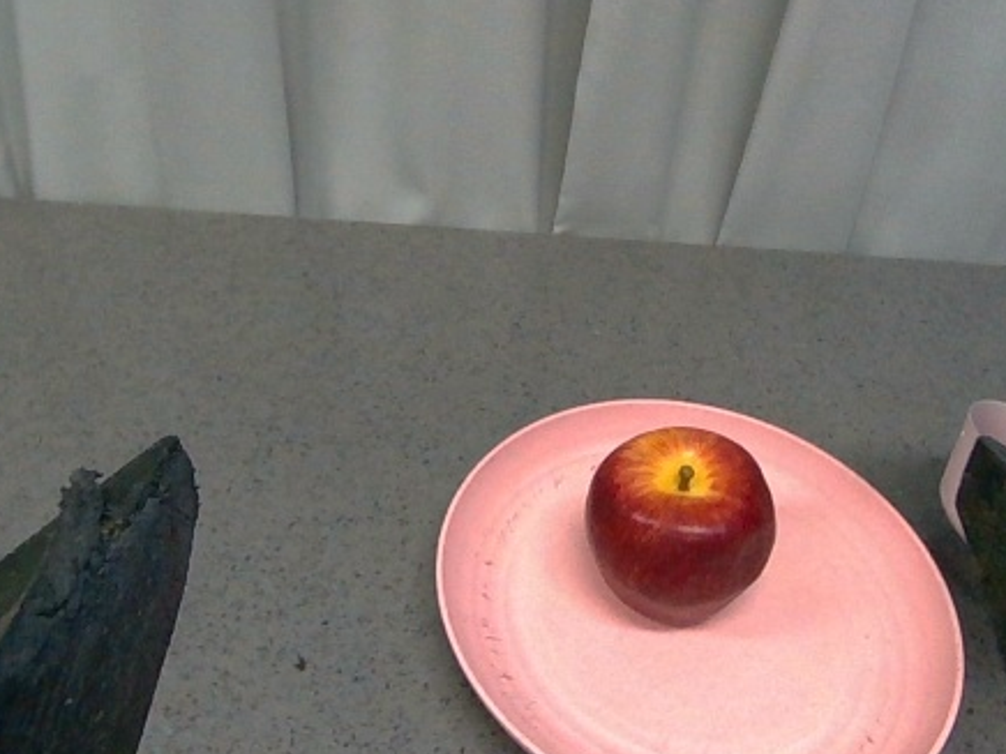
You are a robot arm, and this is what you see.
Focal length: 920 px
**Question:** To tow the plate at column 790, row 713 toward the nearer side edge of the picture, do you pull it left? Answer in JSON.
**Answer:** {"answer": "no"}

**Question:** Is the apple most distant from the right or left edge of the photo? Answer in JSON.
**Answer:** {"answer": "left"}

